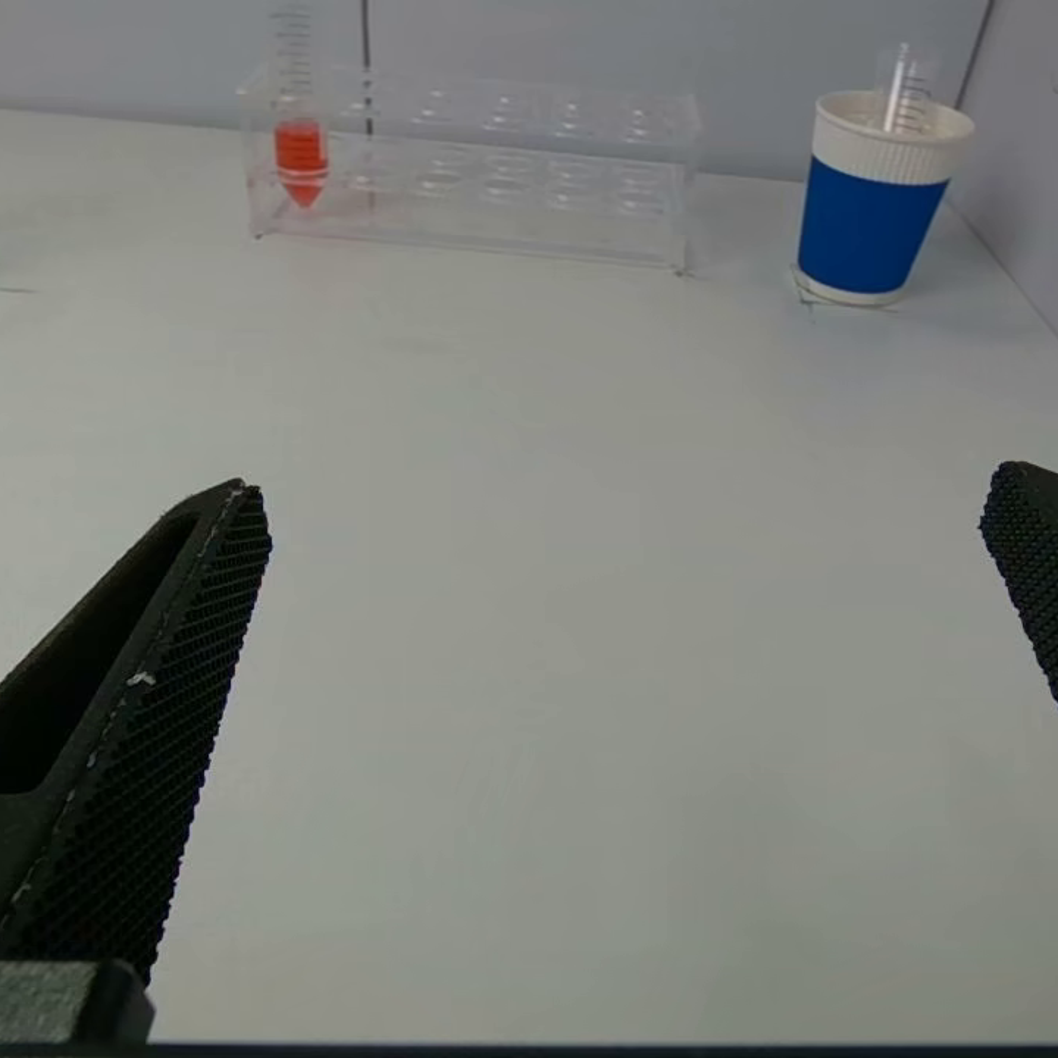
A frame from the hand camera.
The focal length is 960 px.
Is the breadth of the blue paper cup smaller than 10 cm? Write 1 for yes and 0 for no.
1
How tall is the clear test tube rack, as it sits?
~3.2 cm
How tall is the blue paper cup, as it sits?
~9.0 cm
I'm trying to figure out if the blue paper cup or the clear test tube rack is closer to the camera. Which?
The blue paper cup
